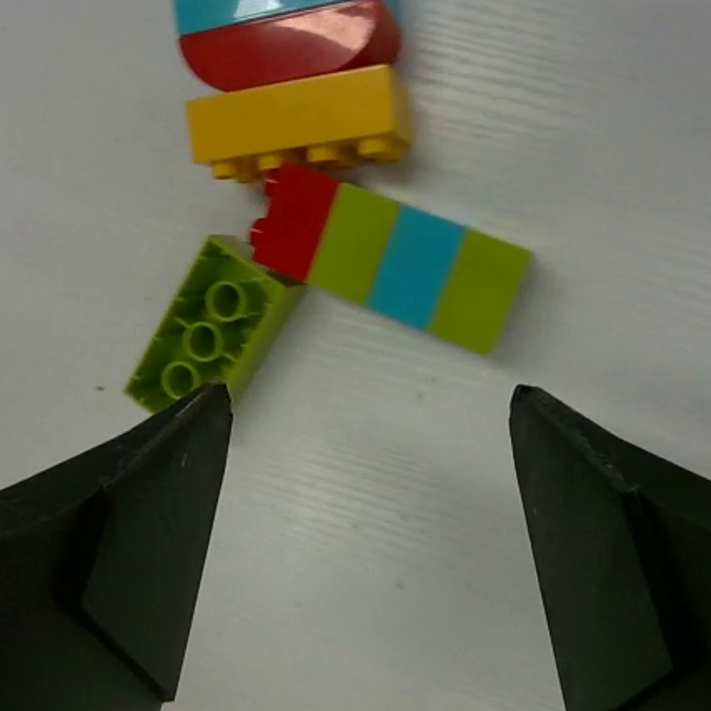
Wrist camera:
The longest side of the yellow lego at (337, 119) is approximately 6.5 centimeters.
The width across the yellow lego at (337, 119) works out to 2.3 centimeters.
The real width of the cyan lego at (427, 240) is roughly 1.9 centimeters.
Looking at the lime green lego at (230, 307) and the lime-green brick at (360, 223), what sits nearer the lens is the lime-green brick.
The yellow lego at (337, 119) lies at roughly 18.6 centimeters from the camera.
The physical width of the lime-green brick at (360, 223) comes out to 1.8 centimeters.
